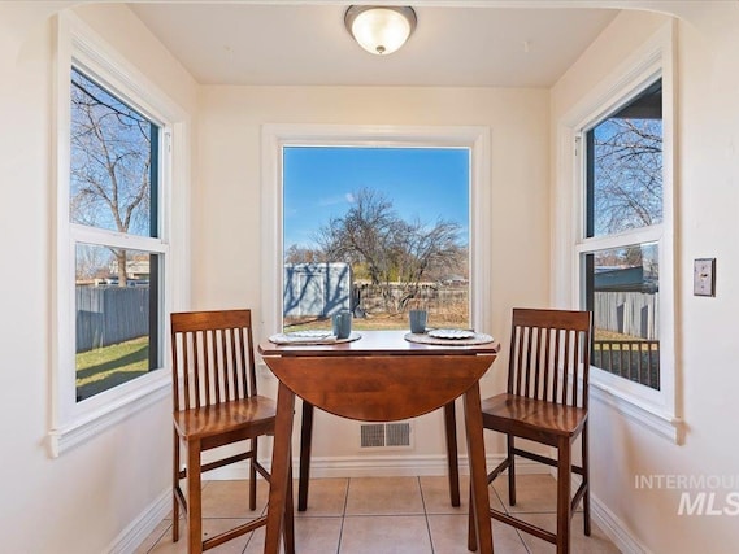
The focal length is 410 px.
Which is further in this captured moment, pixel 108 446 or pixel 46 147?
pixel 108 446

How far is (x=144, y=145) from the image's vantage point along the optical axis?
2056 mm

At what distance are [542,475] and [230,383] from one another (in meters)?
1.88

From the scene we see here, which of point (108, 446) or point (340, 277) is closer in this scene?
point (108, 446)

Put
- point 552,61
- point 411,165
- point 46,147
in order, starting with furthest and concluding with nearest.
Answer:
1. point 411,165
2. point 552,61
3. point 46,147

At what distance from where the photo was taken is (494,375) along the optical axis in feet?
7.94

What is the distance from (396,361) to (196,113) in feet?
6.16

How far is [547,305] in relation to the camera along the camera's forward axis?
2.41 meters

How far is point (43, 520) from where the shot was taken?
1.34m

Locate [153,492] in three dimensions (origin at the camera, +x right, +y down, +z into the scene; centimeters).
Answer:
(-104, 104, 200)

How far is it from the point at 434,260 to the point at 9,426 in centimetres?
207

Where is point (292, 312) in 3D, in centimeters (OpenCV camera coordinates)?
(-48, 22, 256)

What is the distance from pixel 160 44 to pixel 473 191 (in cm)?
183

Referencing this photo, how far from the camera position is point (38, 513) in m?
1.32

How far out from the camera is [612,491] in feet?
5.95

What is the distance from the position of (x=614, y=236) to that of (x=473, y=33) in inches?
45.3

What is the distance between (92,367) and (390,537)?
4.86 feet

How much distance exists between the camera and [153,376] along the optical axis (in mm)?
2074

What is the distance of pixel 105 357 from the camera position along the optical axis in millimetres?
1749

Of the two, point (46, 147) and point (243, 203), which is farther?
point (243, 203)

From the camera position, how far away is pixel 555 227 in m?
2.34

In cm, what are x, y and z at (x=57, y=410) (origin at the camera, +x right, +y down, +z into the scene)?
(-104, 45, 139)

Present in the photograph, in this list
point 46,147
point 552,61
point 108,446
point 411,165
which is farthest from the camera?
point 411,165
